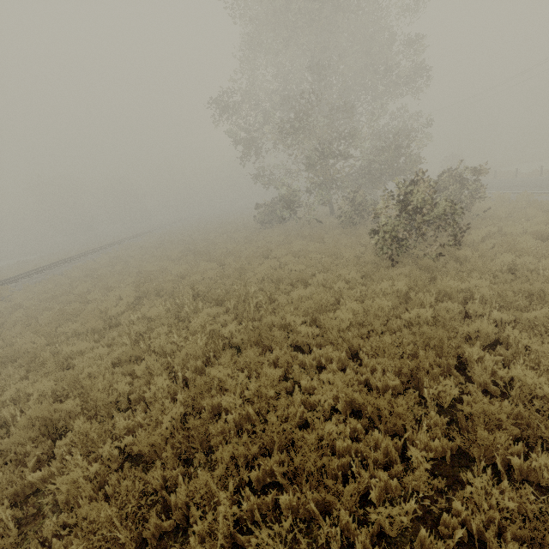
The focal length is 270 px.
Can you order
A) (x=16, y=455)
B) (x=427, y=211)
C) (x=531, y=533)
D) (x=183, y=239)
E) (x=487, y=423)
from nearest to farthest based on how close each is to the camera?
(x=531, y=533), (x=487, y=423), (x=16, y=455), (x=427, y=211), (x=183, y=239)

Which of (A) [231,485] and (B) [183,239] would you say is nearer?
(A) [231,485]

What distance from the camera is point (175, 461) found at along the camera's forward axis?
156 inches

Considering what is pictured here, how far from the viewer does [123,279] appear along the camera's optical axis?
1622 cm

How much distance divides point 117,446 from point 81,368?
3.09 m

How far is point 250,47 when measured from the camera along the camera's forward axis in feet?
70.7

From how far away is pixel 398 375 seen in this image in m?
5.12

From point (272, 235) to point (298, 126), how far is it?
7.62m

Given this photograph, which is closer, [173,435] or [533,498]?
[533,498]

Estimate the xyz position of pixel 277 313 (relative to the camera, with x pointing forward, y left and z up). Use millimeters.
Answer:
(8086, -88, -1150)

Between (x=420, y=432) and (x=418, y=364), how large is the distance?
4.48 feet

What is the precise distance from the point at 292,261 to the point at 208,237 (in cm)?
1519

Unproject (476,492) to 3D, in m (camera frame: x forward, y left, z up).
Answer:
(3.05, -2.24, -2.42)

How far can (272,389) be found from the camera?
16.2 ft

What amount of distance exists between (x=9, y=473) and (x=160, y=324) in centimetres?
445

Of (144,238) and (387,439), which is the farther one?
(144,238)

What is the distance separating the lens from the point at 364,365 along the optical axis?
5.40 meters

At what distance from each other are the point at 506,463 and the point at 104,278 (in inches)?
720

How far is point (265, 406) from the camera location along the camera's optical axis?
4.78 m

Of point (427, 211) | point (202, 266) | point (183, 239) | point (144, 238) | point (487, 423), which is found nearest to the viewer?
point (487, 423)

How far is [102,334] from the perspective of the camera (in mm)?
9078

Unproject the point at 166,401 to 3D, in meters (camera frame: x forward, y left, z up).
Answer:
(5.20, 2.04, -2.40)

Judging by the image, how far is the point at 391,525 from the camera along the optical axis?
3.12 metres
